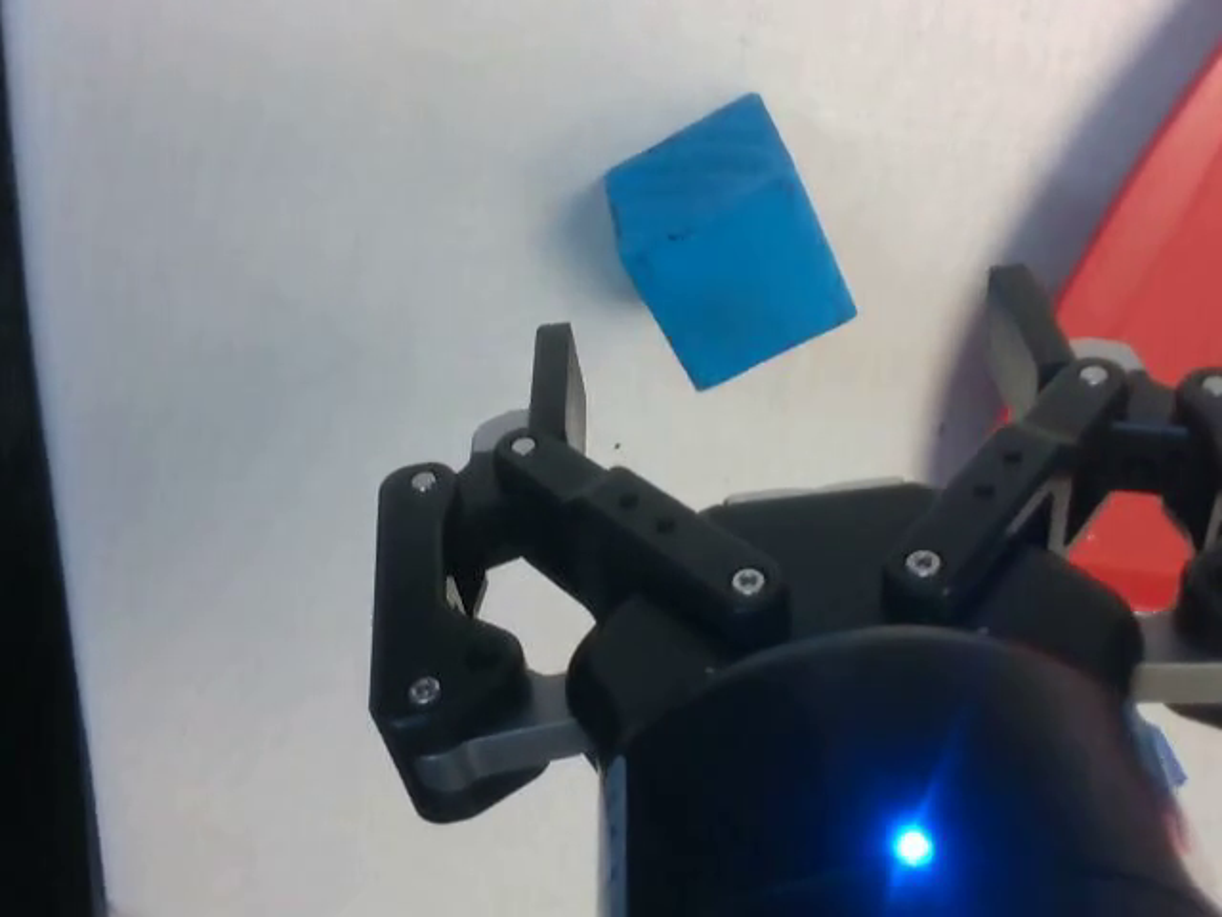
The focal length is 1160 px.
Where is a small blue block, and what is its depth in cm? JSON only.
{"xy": [728, 258], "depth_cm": 29.6}
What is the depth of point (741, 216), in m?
0.289
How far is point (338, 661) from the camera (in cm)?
45.5
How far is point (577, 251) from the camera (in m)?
0.352
